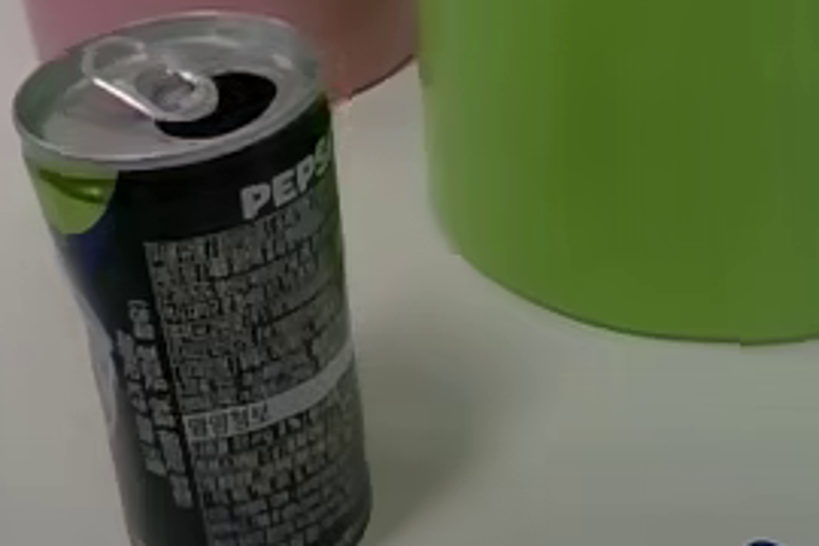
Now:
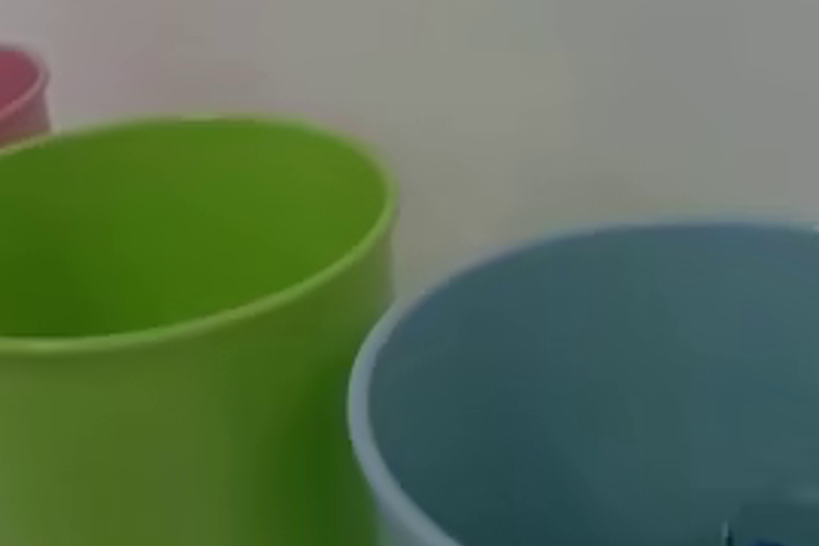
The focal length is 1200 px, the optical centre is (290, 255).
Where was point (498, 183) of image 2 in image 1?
out of view
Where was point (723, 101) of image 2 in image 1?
out of view
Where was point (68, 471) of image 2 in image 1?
out of view
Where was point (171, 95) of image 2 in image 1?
out of view
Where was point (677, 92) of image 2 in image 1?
out of view
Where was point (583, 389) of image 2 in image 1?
out of view
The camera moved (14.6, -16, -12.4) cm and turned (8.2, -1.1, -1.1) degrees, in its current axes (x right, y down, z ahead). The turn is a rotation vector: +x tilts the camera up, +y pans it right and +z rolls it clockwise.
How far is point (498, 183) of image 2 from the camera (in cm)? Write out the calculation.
Same point in image 1: out of view, so can't triangulate
Estimated depth ≈ 48.9 cm
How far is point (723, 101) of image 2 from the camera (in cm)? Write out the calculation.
Same point in image 1: out of view, so can't triangulate
Estimated depth ≈ 41.5 cm
